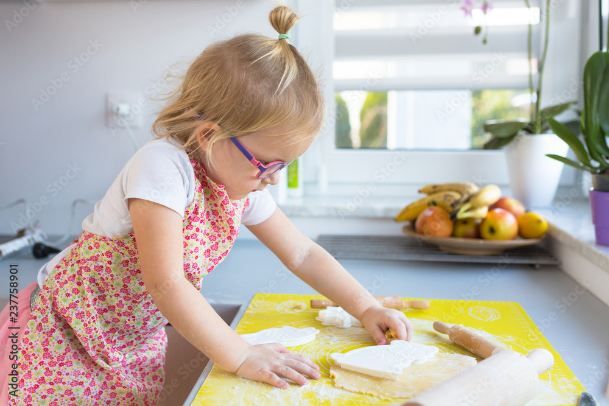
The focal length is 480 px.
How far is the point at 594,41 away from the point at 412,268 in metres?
0.94

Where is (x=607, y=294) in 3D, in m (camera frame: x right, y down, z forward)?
(0.55, 0.17, 0.87)

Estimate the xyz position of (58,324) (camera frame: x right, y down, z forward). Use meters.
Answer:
(-0.38, 0.19, 0.74)

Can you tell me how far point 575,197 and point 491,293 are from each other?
775mm

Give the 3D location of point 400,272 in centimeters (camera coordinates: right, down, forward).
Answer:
(21, 15, 106)

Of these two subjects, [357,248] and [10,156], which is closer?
[357,248]

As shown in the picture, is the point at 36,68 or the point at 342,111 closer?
the point at 36,68

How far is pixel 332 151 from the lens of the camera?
1617 mm

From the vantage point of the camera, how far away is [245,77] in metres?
0.65

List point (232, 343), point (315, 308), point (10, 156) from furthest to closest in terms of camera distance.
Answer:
point (10, 156)
point (315, 308)
point (232, 343)

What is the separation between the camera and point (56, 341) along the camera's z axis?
736 millimetres

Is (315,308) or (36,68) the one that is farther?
(36,68)

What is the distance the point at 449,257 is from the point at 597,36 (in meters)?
0.87

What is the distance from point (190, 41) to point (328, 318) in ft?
3.01

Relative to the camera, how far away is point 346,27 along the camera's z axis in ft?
5.13

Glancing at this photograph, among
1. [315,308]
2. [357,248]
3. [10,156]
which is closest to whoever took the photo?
[315,308]

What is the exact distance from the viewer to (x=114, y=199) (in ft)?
2.35

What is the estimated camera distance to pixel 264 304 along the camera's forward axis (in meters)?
0.84

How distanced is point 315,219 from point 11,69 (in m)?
0.99

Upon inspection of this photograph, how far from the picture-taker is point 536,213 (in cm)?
118

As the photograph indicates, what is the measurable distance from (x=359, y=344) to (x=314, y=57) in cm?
107

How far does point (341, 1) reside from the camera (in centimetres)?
156

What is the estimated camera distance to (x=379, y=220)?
4.53 ft
